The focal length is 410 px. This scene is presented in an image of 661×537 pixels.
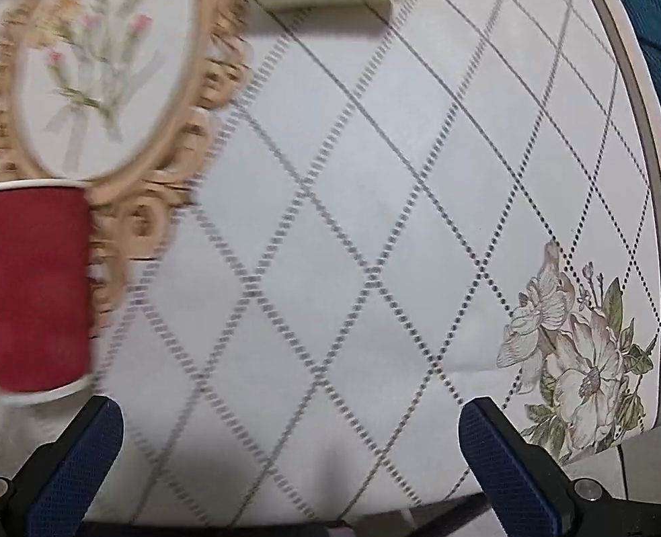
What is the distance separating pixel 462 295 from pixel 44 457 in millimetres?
225

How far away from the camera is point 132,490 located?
0.720 ft

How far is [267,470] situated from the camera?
0.227 meters

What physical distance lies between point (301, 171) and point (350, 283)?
0.233 ft

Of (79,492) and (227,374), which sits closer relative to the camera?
(79,492)

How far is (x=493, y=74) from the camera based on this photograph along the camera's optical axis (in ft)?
0.819

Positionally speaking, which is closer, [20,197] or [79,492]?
[79,492]

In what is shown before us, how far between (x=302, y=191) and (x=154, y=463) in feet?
0.627

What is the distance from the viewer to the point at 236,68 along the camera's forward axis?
0.777 ft

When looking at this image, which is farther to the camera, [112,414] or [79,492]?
[112,414]

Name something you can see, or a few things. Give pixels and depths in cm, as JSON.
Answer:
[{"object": "red cup", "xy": [23, 290], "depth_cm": 16.0}]

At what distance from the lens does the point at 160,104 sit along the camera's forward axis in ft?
0.762

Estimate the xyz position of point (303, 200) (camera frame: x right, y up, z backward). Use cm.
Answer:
(-1.5, 3.9, -23.6)

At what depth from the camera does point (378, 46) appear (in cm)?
24.4

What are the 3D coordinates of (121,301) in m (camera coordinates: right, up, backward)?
(-0.125, -0.019, -0.225)

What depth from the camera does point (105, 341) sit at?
0.733 feet

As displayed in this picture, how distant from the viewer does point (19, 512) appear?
0.051 metres

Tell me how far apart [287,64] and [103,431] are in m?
0.229
